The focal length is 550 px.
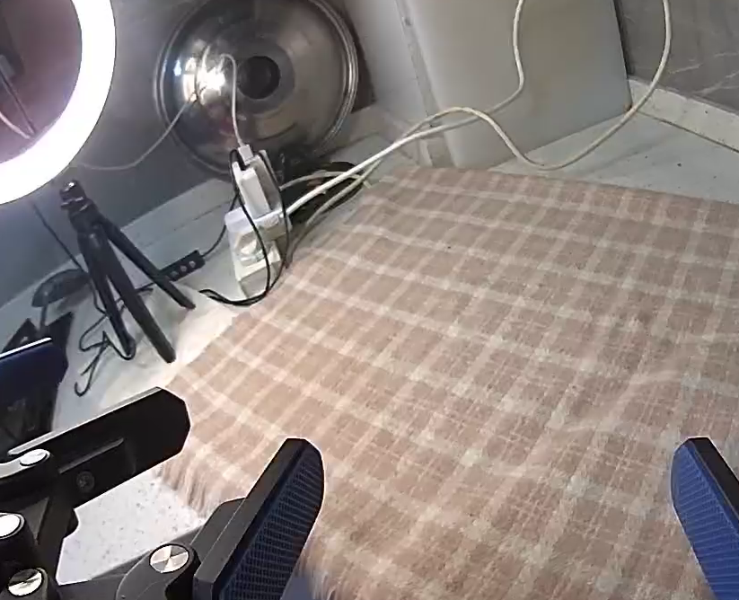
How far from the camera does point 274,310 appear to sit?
1.819 feet

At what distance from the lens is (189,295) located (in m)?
0.651

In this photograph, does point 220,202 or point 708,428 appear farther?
point 220,202

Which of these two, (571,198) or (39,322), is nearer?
(571,198)

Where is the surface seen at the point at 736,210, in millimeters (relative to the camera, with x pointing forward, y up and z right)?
(424, 85, 334)

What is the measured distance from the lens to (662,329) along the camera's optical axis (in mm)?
361

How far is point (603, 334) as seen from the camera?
0.381 metres

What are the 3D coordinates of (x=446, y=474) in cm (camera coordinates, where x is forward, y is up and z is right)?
(33.8, -11.1, 4.6)

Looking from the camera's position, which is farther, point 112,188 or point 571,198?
point 112,188

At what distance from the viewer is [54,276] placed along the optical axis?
2.435 ft

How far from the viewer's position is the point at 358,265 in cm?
56.1

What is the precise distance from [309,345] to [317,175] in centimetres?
32.2

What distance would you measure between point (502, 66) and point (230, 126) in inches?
15.02

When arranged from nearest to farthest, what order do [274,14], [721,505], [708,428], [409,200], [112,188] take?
[721,505], [708,428], [409,200], [274,14], [112,188]

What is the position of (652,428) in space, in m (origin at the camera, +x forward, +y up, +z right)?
(0.294, -0.079, 0.167)

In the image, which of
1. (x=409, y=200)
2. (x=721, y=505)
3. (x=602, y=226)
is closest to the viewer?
(x=721, y=505)

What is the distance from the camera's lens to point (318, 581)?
314mm

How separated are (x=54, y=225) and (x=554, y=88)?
30.26 inches

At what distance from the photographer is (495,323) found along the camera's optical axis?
43.2 centimetres

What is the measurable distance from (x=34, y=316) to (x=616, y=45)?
89.0cm

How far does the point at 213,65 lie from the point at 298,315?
1.364 feet

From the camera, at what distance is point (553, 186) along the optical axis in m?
0.554

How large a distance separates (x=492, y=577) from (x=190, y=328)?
439mm
